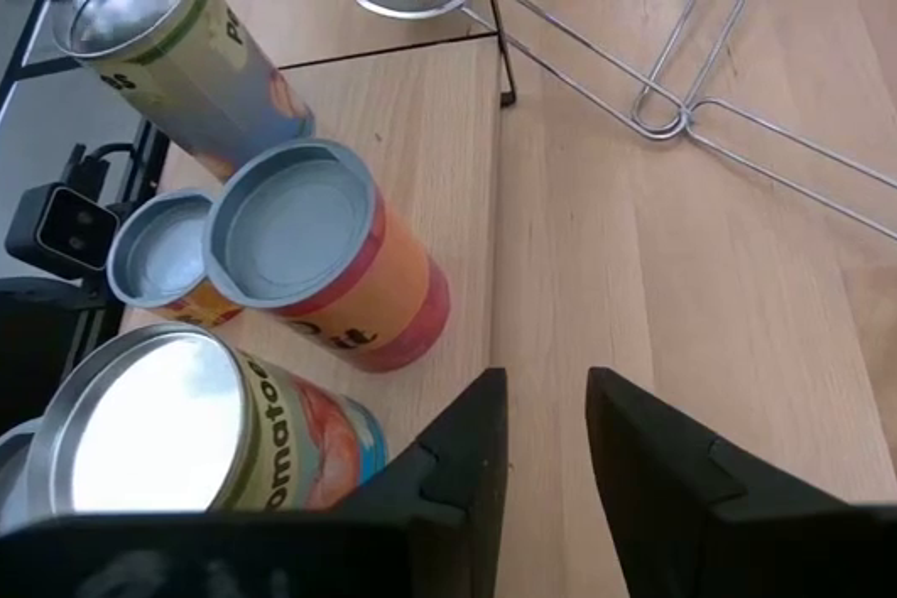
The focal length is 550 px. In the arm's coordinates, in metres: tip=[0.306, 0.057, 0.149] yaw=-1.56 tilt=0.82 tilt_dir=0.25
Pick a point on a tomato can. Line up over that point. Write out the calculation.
Tomato can: pixel (157, 281)
Spot straight below the gripper: (611, 486)
Error right in the picture: about -0.202 m
Error up in the picture: about 0.090 m
Picture right, in the arm's axes = (cos(yaw), sin(yaw)) = (cos(-1.56), sin(-1.56)) = (0.011, -1.000)
Picture up, in the arm's axes = (-sin(yaw), cos(yaw)) = (1.000, 0.011)
Move = error right * picture right + error up * picture up = -0.202 * (0.011, -1.000) + 0.090 * (1.000, 0.011) = (0.088, 0.203) m
New position = tip + move = (0.306, 0.057) + (0.088, 0.203) = (0.394, 0.260) m
Length of the move = sqrt(0.088^2 + 0.203^2) = 0.221 m
Lined up to begin with (within 0.02 m)? 0.221 >= 0.02, so no
